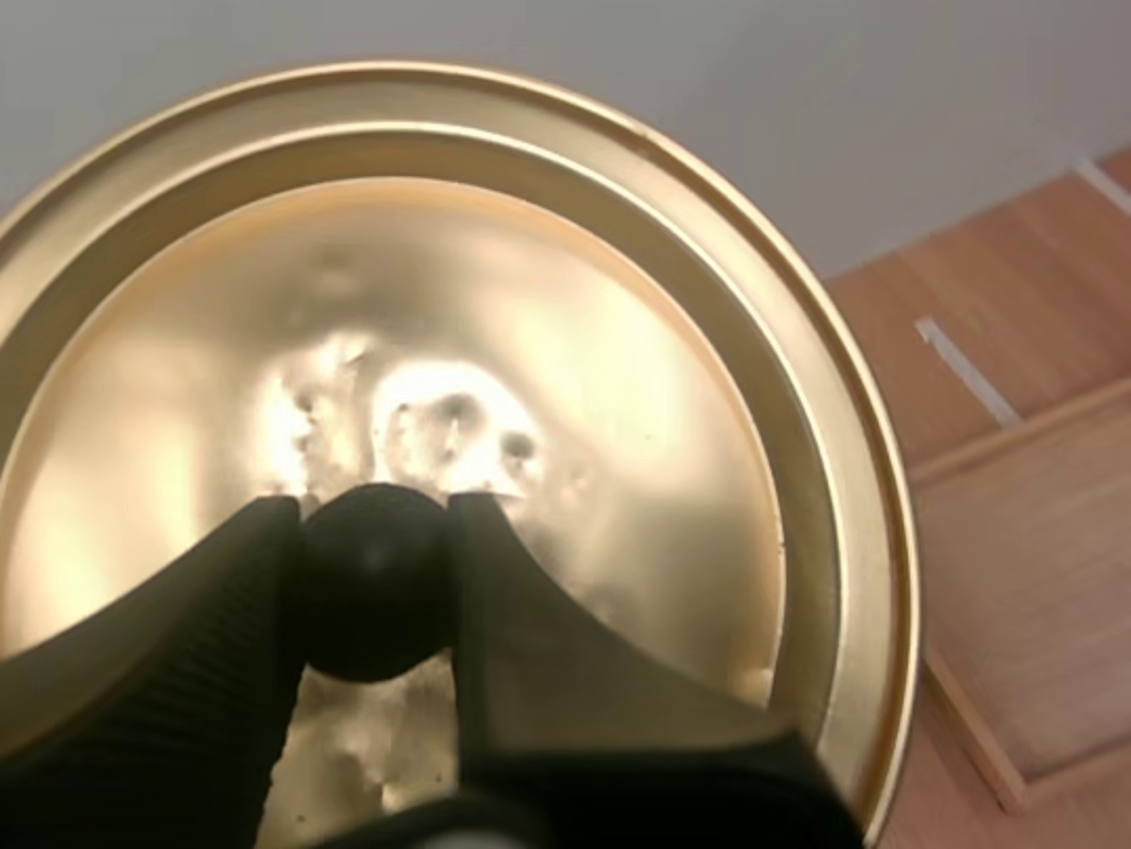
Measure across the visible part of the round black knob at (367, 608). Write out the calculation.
True size ≈ 2.7 cm
Edges: (363, 486), (370, 679)
Size in pixels = sqrt((370 - 363)^2 + (679 - 486)^2) = 193 px
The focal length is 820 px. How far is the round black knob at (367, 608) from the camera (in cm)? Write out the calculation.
Depth = focal length * true size / size in pixels = 820 * 2.7 / 193 = 11.5 cm
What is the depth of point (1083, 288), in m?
0.52
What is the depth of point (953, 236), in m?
0.56
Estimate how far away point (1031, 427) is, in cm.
48.2
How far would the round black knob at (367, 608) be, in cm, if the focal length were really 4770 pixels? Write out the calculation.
Depth = focal length * true size / size in pixels = 4770 * 2.7 / 193 = 66.7 cm
